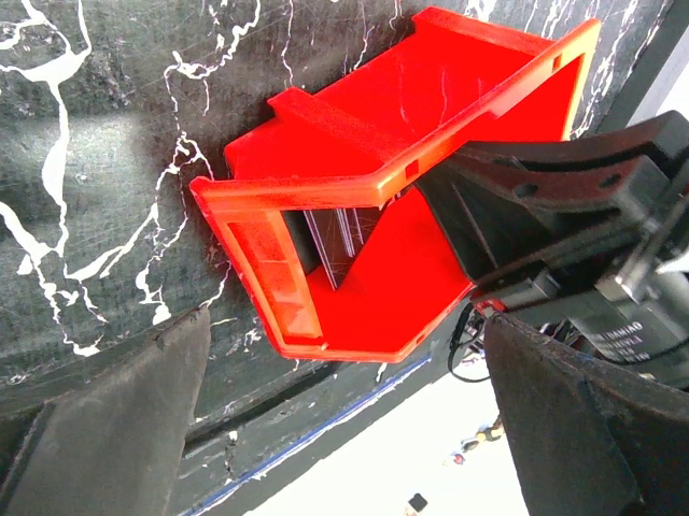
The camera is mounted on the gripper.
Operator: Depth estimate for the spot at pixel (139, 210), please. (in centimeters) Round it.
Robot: It's about 18 centimeters away.
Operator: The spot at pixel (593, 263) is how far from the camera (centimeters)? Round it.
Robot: Its depth is about 17 centimeters.
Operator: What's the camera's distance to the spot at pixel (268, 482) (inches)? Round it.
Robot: The depth is 15 inches.
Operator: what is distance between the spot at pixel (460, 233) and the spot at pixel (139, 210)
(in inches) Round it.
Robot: Around 6 inches.
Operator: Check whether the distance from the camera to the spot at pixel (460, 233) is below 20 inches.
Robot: Yes.
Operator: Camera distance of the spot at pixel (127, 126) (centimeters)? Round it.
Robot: The camera is 16 centimeters from the spot at pixel (127, 126).
